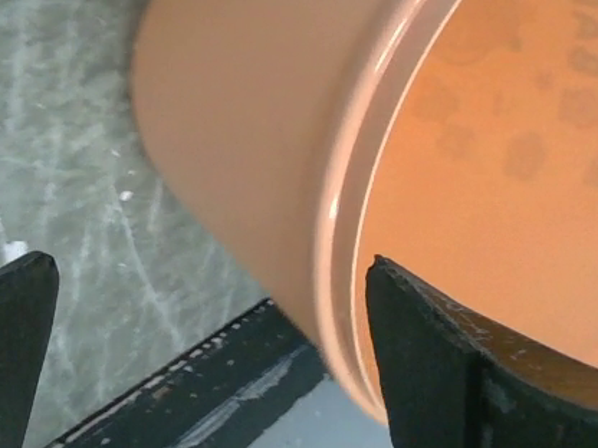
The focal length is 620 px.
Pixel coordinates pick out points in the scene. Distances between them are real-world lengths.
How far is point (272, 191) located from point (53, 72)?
192 mm

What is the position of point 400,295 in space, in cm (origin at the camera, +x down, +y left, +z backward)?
(1.3, -1.9, -12.1)

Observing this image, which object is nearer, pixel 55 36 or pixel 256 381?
pixel 55 36

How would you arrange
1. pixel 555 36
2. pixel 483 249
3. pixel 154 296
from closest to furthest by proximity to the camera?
pixel 555 36
pixel 483 249
pixel 154 296

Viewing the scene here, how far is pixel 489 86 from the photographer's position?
352 millimetres

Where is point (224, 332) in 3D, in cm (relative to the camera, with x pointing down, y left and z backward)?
(8.5, 6.0, -49.0)

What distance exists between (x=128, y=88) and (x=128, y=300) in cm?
14.1

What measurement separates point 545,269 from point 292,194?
0.197m

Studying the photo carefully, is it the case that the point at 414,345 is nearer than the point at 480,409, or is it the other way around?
the point at 480,409

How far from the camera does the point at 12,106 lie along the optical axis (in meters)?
0.322

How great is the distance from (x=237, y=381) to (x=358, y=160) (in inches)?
14.40

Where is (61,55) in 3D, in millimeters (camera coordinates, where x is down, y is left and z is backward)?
(-97, 136, -338)

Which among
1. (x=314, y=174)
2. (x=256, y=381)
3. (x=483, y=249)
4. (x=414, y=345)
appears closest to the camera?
(x=414, y=345)

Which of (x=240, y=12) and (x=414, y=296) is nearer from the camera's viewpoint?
(x=414, y=296)

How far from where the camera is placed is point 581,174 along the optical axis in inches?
13.48

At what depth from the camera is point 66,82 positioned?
1.130 ft

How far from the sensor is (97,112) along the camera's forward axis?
0.363 m

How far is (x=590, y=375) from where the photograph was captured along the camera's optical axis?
8.4 centimetres

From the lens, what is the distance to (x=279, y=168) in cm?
21.2

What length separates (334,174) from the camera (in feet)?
0.604

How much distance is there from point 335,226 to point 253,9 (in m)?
0.098

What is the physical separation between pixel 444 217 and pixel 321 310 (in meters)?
0.180

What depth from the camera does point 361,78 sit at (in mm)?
177
